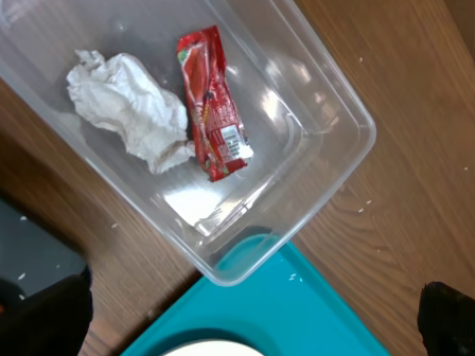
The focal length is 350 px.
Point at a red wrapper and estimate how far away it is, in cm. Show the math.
Position in the image: (221, 143)
Opposite edges: (190, 34), (230, 173)
Apparent size = sqrt((230 - 190)**2 + (173 - 34)**2) = 145 px
True size ~ 13.2 cm
Depth = focal length * true size / apparent size = 350 * 13.2 / 145 = 31.9 cm
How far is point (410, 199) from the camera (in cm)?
44.0
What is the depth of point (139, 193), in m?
0.328
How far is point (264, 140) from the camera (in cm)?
36.7
